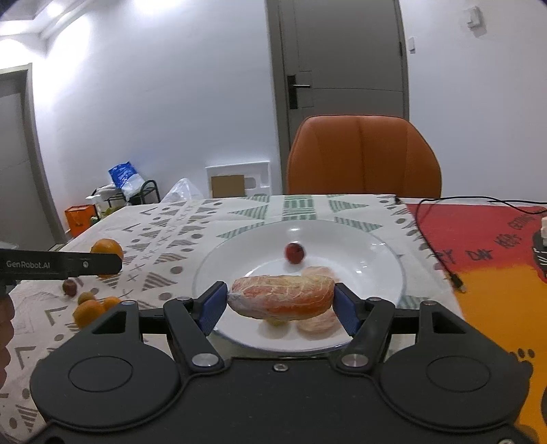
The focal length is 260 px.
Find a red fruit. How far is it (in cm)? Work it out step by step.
Pixel: (295, 253)
Edge pixels: (287, 245), (301, 260)
Size in pixels = √((301 - 287)² + (260 - 245)²) = 21 px
Physical size ≈ 2.5 cm
Distance = focal length · physical size / size in pixels = 260 · 2.5 / 21 = 31.0 cm
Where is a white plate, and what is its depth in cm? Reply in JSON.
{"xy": [363, 262], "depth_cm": 26.8}
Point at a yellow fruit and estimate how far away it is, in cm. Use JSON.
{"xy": [88, 310], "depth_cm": 20.4}
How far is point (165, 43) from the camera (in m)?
1.342
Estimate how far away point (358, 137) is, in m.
0.723
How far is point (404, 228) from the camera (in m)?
0.356
